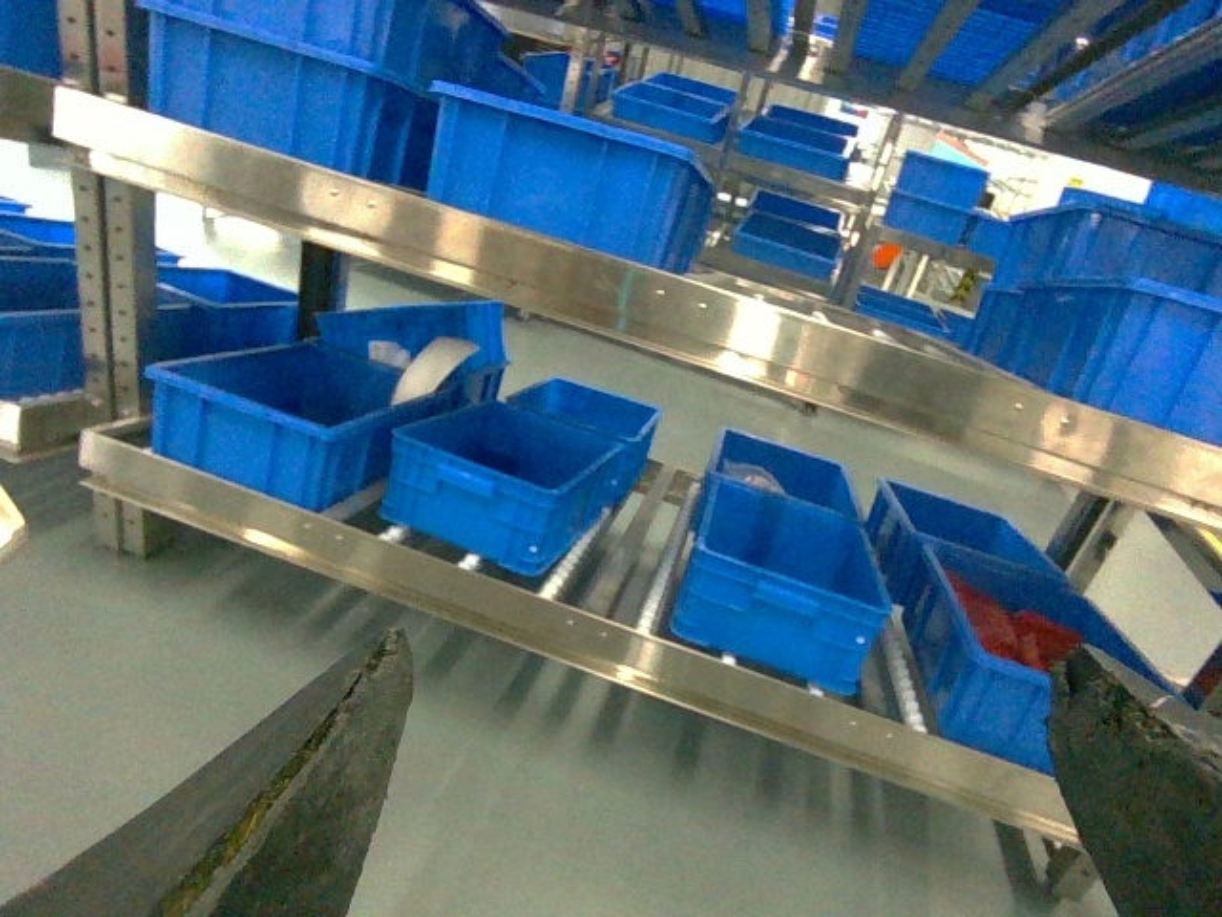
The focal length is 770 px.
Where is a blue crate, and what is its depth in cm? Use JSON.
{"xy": [554, 172], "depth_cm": 99.3}
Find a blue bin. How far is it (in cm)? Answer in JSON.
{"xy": [783, 591], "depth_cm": 122.2}
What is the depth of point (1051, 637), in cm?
146.7
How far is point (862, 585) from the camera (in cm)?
141.0
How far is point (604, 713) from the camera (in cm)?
157.4
